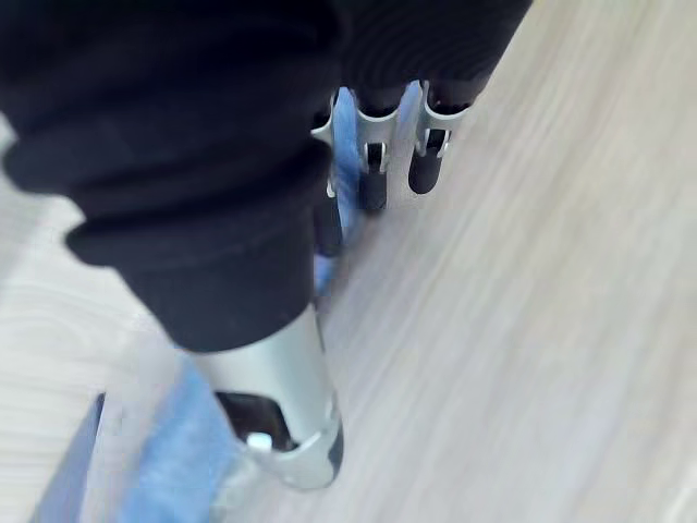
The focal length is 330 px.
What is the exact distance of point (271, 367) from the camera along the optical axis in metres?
0.062

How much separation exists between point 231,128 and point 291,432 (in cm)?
5.7

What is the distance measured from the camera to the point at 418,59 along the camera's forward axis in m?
0.065

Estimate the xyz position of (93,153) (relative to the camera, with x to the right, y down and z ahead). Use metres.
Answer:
(-0.032, -0.016, 0.042)

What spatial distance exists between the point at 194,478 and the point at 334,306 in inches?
4.01

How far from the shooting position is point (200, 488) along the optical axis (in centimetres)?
15.1

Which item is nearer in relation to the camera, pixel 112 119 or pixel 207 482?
pixel 112 119

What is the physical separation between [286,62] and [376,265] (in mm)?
116

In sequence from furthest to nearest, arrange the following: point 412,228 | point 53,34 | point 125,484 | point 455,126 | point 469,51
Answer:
1. point 125,484
2. point 412,228
3. point 455,126
4. point 469,51
5. point 53,34

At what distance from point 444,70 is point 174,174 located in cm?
6.0

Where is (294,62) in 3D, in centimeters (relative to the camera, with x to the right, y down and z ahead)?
(-0.6, -2.9, 4.4)

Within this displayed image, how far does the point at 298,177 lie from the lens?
0.159 feet

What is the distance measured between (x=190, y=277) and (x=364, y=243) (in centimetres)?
12.1

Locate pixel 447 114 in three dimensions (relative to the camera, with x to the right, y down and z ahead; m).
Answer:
(0.038, -0.055, 0.115)

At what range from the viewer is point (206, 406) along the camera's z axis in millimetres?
153

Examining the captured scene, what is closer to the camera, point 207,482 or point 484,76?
point 484,76

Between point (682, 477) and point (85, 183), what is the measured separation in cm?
12.9

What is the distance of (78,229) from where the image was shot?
0.050 metres

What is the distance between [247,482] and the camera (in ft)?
0.488

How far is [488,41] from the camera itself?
6.6 centimetres

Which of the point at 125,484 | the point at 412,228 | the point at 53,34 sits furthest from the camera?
the point at 125,484

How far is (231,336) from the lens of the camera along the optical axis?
2.22 inches
